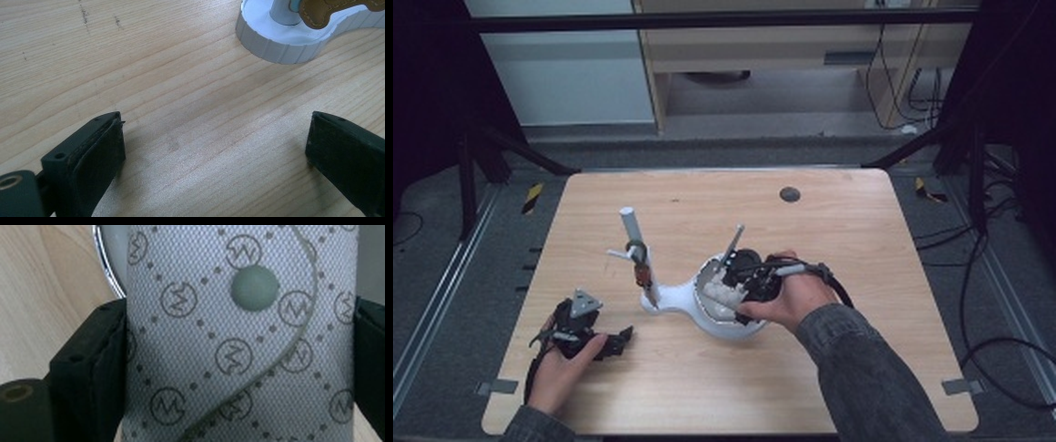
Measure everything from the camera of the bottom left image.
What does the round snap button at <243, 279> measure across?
1.0 cm
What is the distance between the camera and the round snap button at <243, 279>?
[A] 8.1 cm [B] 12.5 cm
A
